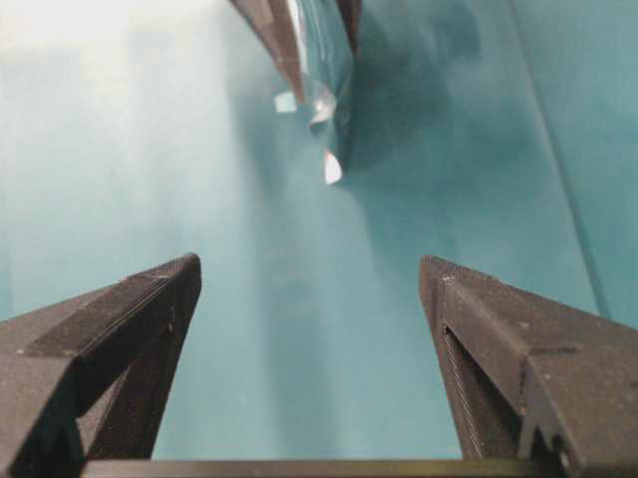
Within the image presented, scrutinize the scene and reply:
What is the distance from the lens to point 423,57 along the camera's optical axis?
15.57 inches

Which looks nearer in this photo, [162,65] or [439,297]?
[439,297]

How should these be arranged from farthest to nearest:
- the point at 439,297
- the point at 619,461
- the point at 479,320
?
the point at 439,297, the point at 479,320, the point at 619,461

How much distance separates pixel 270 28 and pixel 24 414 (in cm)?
30.0

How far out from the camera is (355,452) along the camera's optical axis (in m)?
0.344

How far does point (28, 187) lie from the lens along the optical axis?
15.63 inches

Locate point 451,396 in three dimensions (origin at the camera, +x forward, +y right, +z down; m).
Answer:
(0.130, 0.027, 0.030)

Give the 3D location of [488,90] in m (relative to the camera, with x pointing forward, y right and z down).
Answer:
(0.387, 0.104, -0.095)

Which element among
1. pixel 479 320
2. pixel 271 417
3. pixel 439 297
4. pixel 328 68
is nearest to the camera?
pixel 479 320

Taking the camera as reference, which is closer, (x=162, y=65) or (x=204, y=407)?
(x=204, y=407)

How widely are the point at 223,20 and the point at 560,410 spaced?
383mm

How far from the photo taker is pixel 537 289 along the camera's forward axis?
0.357 metres

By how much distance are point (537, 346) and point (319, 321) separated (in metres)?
0.273

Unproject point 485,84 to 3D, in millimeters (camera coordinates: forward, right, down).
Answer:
(388, 102, -98)

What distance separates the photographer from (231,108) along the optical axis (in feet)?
1.307

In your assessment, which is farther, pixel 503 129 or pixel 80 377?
pixel 503 129

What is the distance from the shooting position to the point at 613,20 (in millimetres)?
391

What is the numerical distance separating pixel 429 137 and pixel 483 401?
279mm

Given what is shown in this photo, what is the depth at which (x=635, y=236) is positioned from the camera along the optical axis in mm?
359

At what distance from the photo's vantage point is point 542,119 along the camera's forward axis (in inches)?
14.94

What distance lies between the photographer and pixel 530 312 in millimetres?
107

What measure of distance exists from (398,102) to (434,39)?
0.155ft

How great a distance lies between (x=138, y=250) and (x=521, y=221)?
0.222m
